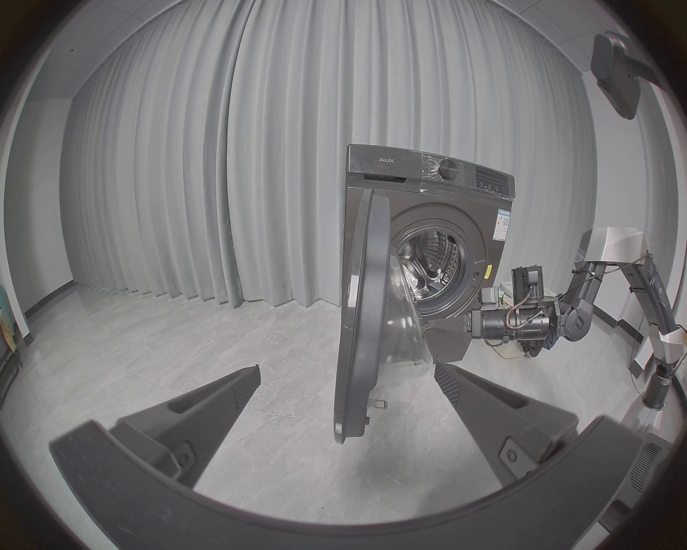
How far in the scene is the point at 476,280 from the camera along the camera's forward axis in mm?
603

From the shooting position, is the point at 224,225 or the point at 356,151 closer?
the point at 356,151

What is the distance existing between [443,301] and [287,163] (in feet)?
3.377

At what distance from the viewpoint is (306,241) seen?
1.070m

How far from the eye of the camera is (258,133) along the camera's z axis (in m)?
0.833

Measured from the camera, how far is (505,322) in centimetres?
23.9

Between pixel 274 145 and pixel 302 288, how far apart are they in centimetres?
87.2

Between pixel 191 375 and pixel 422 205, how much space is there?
44.35 inches

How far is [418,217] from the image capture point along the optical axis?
1.752 ft

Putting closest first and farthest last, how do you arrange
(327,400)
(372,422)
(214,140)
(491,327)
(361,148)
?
(491,327) < (361,148) < (372,422) < (327,400) < (214,140)

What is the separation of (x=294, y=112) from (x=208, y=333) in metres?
1.312

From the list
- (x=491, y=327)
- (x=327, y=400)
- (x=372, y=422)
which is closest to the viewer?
(x=491, y=327)

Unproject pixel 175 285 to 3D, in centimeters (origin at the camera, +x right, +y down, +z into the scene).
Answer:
(-133.8, 8.4, 117.4)

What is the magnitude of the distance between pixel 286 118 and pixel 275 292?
1051mm

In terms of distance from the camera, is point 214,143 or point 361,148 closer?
point 361,148

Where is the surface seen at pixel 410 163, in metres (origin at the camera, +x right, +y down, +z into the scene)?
(0.189, -0.314, 0.463)

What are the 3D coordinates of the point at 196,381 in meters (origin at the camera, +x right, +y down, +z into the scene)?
(-0.628, 0.459, 0.603)

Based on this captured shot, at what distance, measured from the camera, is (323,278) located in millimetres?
1193

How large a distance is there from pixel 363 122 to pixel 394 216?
720 millimetres

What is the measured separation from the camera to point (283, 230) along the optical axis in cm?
107.9

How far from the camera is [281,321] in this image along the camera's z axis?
1.076 meters

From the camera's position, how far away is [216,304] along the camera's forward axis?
1184 millimetres

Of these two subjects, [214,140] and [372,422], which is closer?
[372,422]
